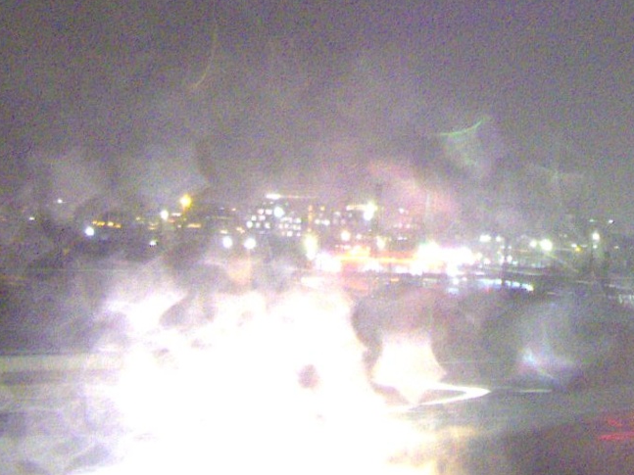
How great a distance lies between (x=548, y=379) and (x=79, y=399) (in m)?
3.83

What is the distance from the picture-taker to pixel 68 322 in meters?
9.87

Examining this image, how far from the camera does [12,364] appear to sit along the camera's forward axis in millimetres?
6783

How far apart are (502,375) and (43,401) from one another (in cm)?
441

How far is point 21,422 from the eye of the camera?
24.0ft

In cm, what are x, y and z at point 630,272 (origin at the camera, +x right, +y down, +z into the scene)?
(457, 50, 1400)

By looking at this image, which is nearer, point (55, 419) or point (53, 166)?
point (55, 419)

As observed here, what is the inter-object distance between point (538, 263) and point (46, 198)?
17.7 m

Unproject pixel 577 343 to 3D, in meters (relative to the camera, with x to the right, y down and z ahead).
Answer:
(1.33, 0.52, 4.87)

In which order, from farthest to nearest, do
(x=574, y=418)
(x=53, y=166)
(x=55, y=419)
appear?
(x=53, y=166)
(x=55, y=419)
(x=574, y=418)

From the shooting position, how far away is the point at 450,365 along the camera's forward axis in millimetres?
5029

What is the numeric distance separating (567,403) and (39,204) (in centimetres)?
2405

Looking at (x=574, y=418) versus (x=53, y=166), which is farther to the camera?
(x=53, y=166)

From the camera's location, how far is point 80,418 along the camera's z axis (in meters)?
7.22

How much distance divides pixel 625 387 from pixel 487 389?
2.46 ft

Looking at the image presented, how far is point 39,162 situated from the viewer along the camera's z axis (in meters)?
26.9

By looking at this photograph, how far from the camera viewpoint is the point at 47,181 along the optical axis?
27135 millimetres

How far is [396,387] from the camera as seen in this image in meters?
4.76

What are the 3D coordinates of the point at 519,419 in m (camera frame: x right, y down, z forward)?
(0.97, 0.83, 4.56)

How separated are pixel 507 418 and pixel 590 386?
1.68ft

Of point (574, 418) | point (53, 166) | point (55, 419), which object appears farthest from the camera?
point (53, 166)

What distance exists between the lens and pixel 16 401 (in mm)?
7839
